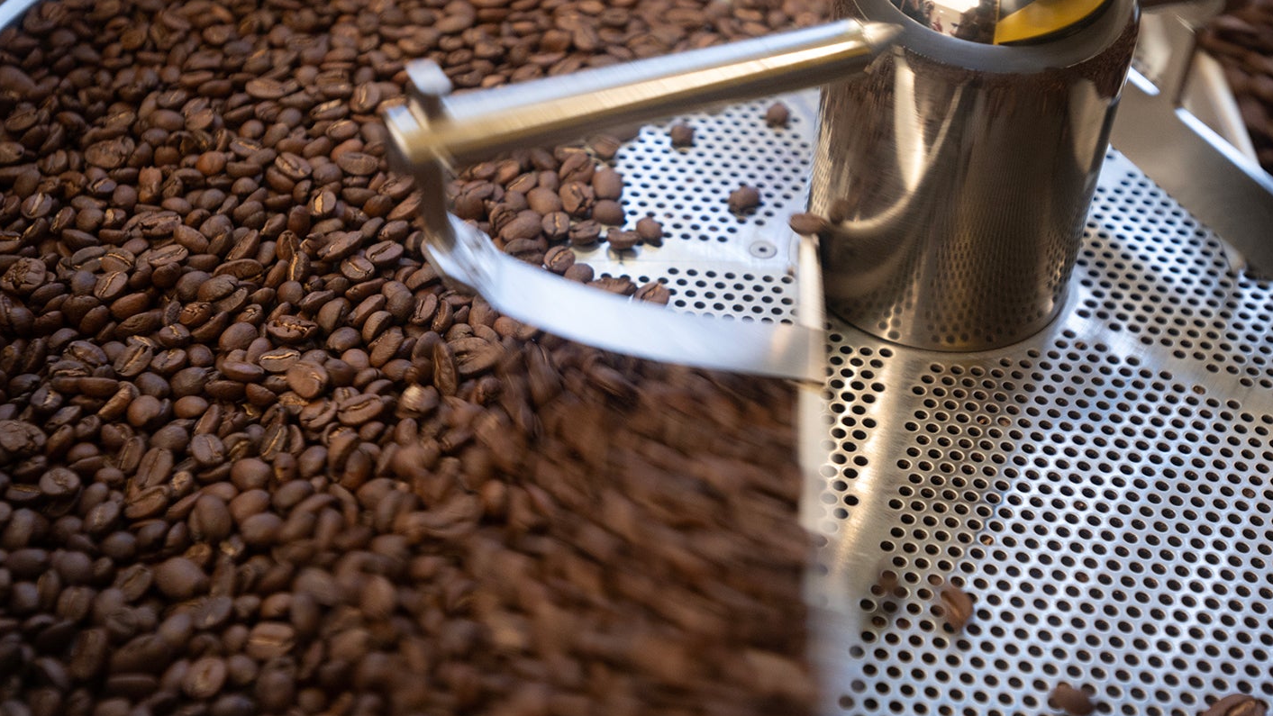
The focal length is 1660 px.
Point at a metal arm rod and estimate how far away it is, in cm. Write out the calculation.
Location: (630, 92)
Opposite edges: (391, 137), (896, 33)
Span in pixels = √((896 - 391)² + (137 - 33)²) = 516 px
Physical span ≈ 14.3 cm
Depth = focal length × physical span / span in pixels = 1660 × 14.3 / 516 = 46.0 cm
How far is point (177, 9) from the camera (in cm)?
67.2
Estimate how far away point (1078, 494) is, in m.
0.551
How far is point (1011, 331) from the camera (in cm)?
59.3
